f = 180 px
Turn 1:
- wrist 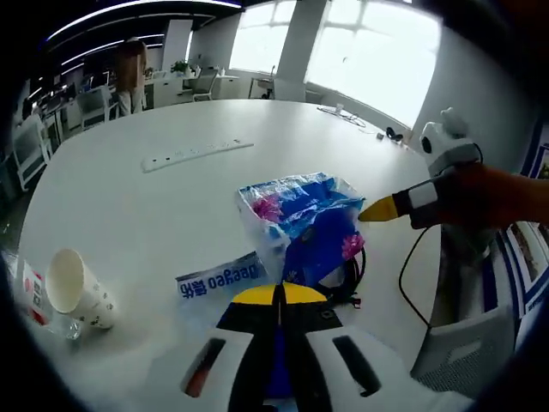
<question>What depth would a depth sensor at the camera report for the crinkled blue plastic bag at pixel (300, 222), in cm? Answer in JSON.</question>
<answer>{"value_cm": 14.1}</answer>
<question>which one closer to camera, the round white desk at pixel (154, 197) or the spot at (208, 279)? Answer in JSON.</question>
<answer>{"value": "spot at (208, 279)"}</answer>
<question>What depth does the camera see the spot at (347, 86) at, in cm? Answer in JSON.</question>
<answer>{"value_cm": 206.5}</answer>
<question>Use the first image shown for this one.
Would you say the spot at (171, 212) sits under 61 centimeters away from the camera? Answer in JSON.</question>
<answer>{"value": true}</answer>
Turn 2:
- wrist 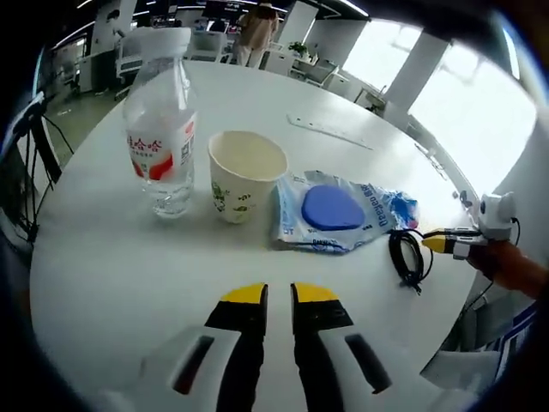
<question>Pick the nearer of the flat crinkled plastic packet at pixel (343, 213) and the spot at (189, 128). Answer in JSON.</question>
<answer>{"value": "spot at (189, 128)"}</answer>
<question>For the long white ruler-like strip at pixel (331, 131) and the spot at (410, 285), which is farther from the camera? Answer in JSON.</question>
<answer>{"value": "long white ruler-like strip at pixel (331, 131)"}</answer>
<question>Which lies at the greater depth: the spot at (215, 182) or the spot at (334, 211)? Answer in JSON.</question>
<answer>{"value": "spot at (334, 211)"}</answer>
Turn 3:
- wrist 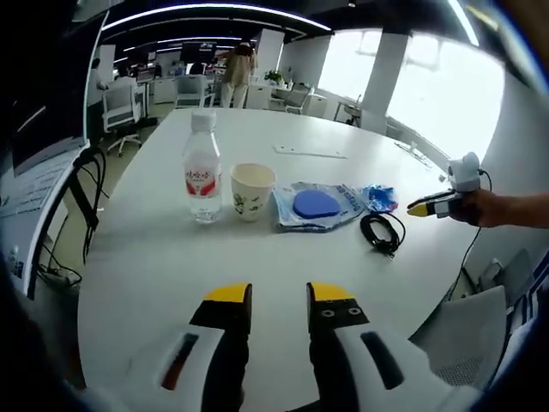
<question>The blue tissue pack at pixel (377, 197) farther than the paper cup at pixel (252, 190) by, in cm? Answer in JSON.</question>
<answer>{"value_cm": 18.0}</answer>
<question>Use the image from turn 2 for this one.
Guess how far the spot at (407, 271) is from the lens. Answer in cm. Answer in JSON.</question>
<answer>{"value_cm": 22.3}</answer>
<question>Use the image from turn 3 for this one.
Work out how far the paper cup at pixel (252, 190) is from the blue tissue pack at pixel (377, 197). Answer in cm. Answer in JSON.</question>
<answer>{"value_cm": 35.6}</answer>
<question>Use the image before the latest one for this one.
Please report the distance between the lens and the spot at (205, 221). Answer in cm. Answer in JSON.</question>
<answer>{"value_cm": 18.5}</answer>
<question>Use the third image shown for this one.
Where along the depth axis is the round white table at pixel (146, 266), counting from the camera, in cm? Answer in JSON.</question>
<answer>{"value_cm": 19.8}</answer>
